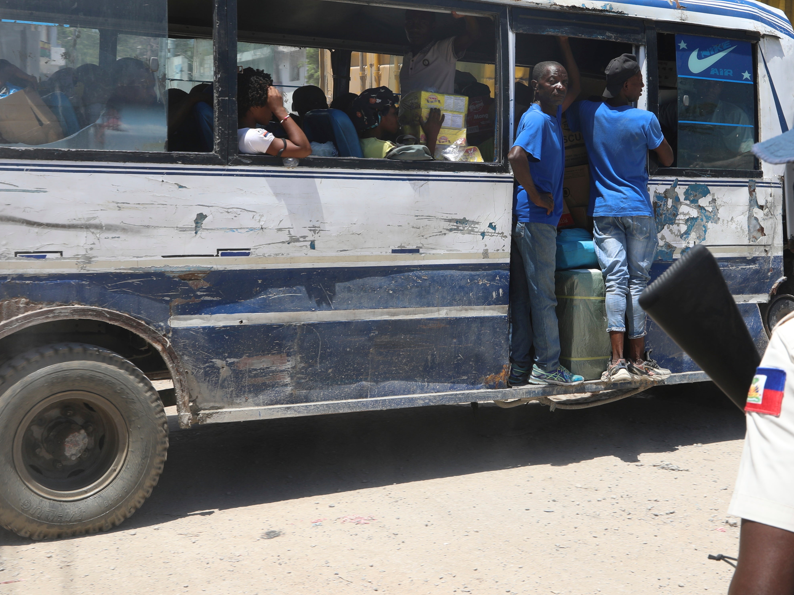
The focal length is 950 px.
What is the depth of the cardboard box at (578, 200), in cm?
575.4
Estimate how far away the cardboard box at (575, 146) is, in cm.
579.3
